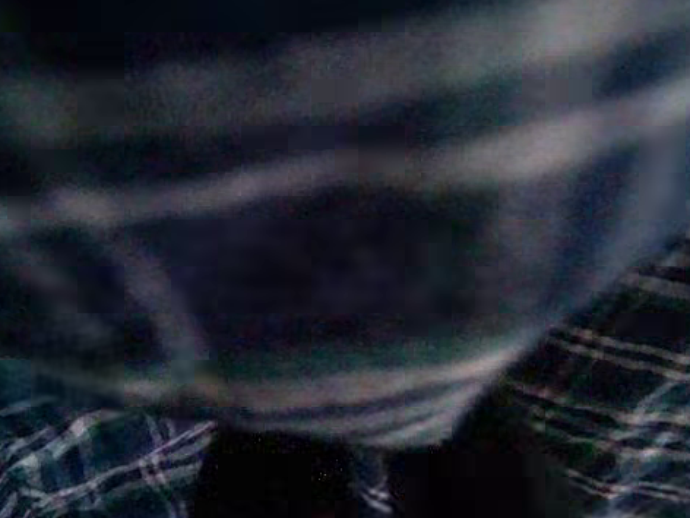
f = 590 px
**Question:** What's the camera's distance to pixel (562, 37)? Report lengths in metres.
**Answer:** ~0.074 metres

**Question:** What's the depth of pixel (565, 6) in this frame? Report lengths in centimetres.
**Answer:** ~7.2 centimetres

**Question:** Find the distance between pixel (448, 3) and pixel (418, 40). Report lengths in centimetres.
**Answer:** ~0.5 centimetres

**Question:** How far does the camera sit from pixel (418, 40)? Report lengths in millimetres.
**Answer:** ~69 millimetres

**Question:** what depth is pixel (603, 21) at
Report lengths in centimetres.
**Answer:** ~7.4 centimetres

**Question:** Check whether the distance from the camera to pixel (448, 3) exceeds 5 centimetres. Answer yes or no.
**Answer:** yes

